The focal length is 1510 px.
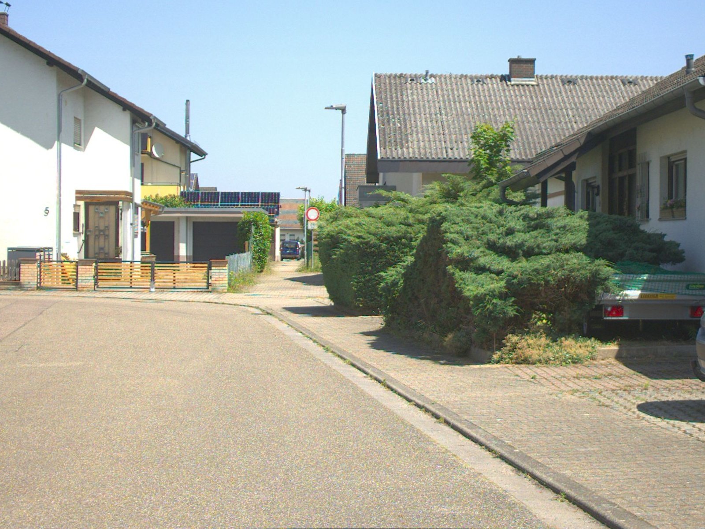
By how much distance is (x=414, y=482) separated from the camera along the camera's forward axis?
9820 mm

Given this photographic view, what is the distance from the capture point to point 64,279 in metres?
42.3

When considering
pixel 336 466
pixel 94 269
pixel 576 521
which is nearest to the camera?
pixel 576 521

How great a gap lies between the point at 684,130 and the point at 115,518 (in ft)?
54.9

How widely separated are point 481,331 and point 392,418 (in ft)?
20.5

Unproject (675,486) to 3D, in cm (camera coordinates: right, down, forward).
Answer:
(203, 139, 951)

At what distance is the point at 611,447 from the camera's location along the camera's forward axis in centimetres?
1132

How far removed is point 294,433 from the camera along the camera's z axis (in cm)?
1201

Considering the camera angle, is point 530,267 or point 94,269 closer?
point 530,267

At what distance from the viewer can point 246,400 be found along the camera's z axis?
1439 centimetres

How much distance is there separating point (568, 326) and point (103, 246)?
33735mm

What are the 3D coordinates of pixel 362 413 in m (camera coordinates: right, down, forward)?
(0.09, 1.33, 13.53)

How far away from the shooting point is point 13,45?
4527 centimetres

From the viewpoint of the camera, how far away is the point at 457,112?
49.5 m

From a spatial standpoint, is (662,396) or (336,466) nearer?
(336,466)

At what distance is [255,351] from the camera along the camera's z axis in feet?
67.2

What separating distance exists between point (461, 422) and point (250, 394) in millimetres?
2929

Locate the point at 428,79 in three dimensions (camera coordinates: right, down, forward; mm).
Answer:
(2620, -6300, 51791)

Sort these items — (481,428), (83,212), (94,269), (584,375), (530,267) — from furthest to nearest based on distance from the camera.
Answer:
1. (83,212)
2. (94,269)
3. (530,267)
4. (584,375)
5. (481,428)

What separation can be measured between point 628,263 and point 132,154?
3202cm

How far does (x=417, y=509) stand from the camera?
8.84m

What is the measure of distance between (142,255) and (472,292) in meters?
32.8

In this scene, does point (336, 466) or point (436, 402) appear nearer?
point (336, 466)
